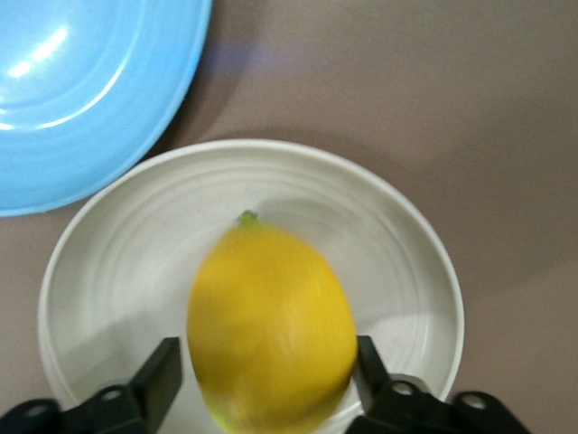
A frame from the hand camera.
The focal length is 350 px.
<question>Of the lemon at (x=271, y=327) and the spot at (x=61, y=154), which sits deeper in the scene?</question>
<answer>the spot at (x=61, y=154)</answer>
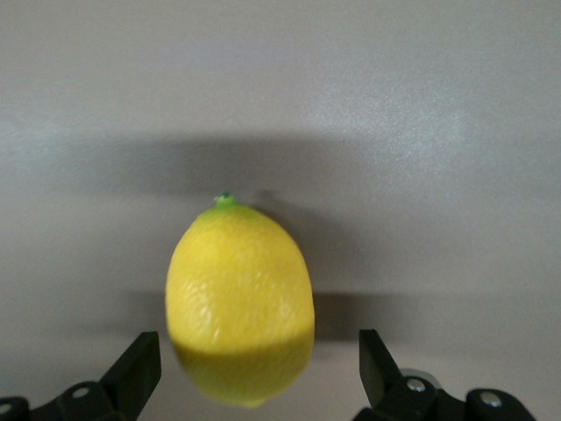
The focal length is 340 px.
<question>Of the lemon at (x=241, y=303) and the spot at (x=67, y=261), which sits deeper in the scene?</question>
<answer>the spot at (x=67, y=261)</answer>
